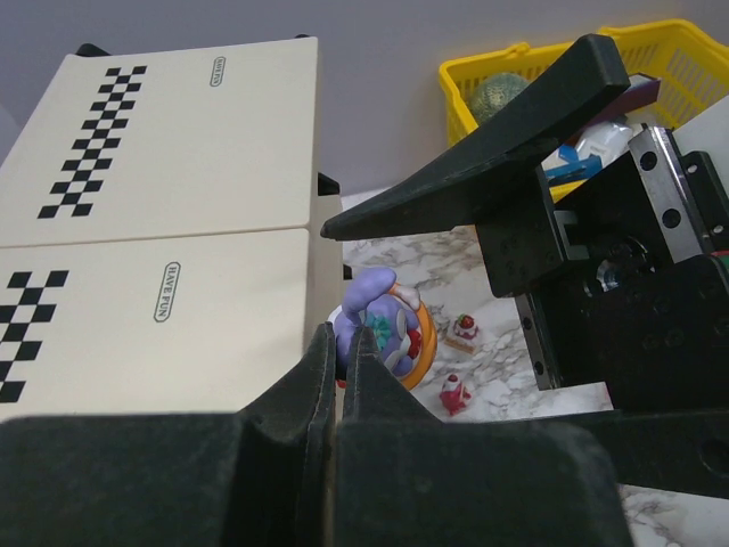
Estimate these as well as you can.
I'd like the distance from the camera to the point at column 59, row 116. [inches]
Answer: Somewhere near 14.7 inches.
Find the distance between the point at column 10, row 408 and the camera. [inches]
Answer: Approximately 9.4 inches.
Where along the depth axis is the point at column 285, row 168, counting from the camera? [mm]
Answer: I'd say 325 millimetres.
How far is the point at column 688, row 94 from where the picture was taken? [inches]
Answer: Roughly 29.9 inches from the viewpoint.
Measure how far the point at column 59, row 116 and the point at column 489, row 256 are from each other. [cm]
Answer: Just about 37.9 centimetres.
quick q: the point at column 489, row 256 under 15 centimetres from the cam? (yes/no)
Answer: no
